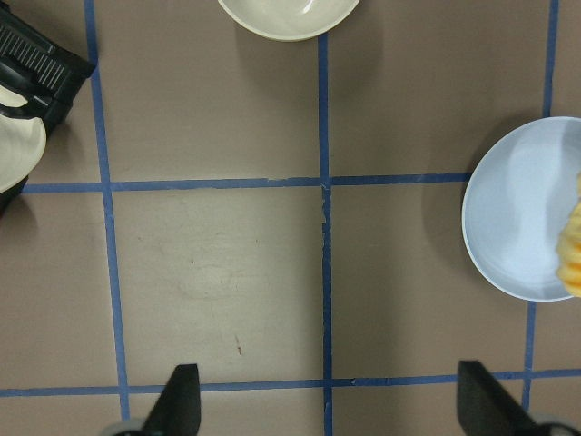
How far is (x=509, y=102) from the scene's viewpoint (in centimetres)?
45.9

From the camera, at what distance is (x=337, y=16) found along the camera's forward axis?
0.395 meters

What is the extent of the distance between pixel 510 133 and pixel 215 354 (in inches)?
15.97

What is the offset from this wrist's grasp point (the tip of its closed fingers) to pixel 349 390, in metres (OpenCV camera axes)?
(0.056, 0.146, 0.343)

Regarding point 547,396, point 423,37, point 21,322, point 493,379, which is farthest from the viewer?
point 547,396

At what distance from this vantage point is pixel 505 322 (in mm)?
497

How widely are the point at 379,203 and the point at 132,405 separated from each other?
1.230 feet

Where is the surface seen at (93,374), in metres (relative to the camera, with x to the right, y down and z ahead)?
(-0.234, 0.181, 0.492)

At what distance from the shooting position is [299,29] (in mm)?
428

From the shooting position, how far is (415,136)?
0.462 meters

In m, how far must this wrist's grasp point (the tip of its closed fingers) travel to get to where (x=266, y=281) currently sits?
0.324

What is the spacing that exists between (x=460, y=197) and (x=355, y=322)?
187 millimetres

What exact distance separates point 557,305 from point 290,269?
1.049ft

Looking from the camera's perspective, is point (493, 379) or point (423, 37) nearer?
point (493, 379)

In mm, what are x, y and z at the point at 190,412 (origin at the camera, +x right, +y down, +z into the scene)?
(-32, 61, 132)

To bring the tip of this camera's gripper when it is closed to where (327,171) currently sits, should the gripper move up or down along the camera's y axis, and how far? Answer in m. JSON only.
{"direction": "up", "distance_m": 0.111}

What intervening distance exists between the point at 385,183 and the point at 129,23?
1.048 ft

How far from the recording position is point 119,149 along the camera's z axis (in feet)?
1.492

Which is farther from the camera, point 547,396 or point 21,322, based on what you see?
point 547,396

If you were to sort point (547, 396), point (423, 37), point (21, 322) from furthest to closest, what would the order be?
point (547, 396) → point (21, 322) → point (423, 37)

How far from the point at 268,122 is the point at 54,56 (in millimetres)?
213

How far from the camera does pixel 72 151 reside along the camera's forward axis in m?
0.454

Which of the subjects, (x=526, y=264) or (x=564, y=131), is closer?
(x=564, y=131)

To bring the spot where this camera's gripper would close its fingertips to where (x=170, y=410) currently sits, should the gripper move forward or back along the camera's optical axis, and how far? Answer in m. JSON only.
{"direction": "back", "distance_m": 0.045}

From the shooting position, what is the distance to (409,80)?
45.3 centimetres

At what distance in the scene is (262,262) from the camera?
0.478 metres

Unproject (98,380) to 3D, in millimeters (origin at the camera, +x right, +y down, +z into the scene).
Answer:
(-228, 188, 493)
